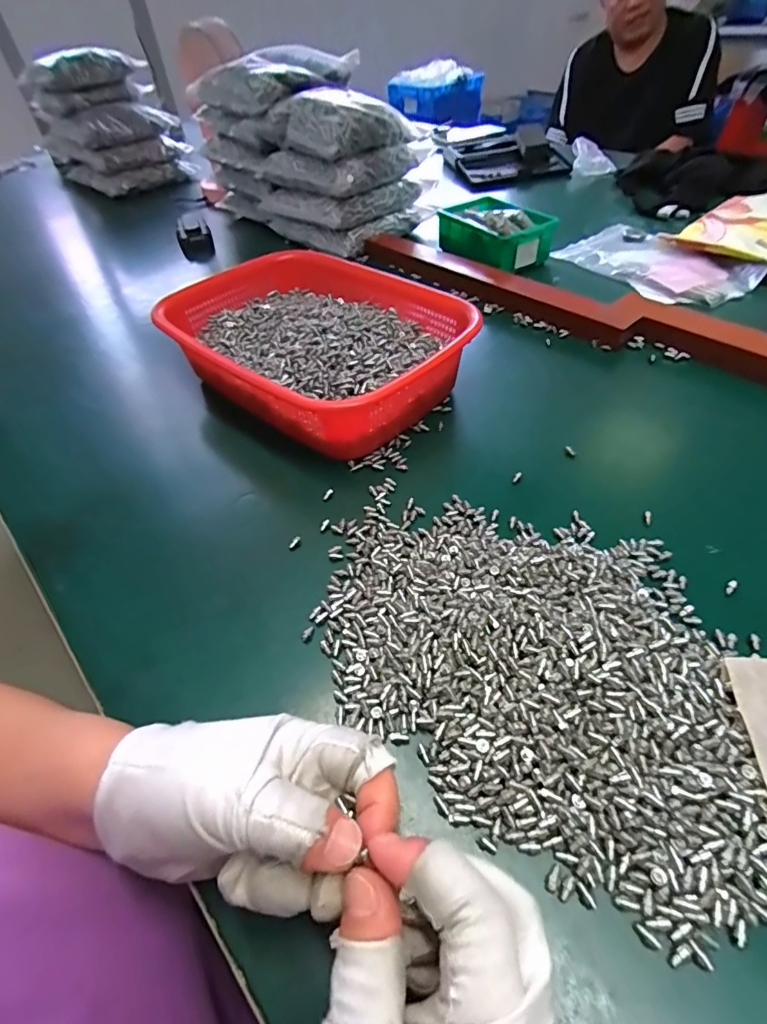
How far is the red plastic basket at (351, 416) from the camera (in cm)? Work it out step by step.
Opposite edges: (196, 282), (439, 403)
Actual size ~ 26.7 cm
Size in pixels = sqrt((439 - 196)**2 + (403 - 282)**2) = 271 px
Focal length ~ 470 px
Distance from the camera = focal length * actual size / size in pixels = 470 * 26.7 / 271 = 46.3 cm
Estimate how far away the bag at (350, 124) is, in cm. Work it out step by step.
Opposite edges: (285, 132), (416, 133)
Actual size ~ 18.3 cm
Size in pixels = sqrt((416 - 285)**2 + (133 - 132)**2) = 131 px
Distance from the camera = focal length * actual size / size in pixels = 470 * 18.3 / 131 = 65.7 cm
